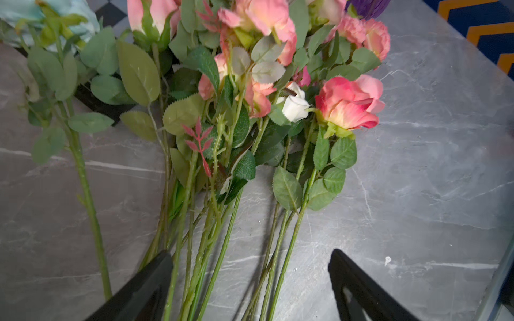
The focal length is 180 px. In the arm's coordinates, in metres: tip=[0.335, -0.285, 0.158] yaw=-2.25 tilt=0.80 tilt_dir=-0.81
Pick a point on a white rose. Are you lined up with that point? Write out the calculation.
White rose: at (295, 107)
Going straight down, the gripper lands at: (237, 237)
Error right in the image ≈ 0.062 m
Error up in the image ≈ 0.139 m
Image right, in the arm's axes = (cos(yaw), sin(yaw)) = (cos(-2.25), sin(-2.25)) = (-0.628, -0.778)
Image up, in the arm's axes = (-sin(yaw), cos(yaw)) = (0.778, -0.628)
Move = error right × image right + error up × image up = 0.062 × (-0.628, -0.778) + 0.139 × (0.778, -0.628) = (0.069, -0.136) m
New position = tip + move = (0.335, -0.285) + (0.069, -0.136) = (0.404, -0.421) m
Length of the move = √(0.069² + (-0.136)²) = 0.153 m
Lined up (within 0.02 m)? 0.153 ≥ 0.02, so no
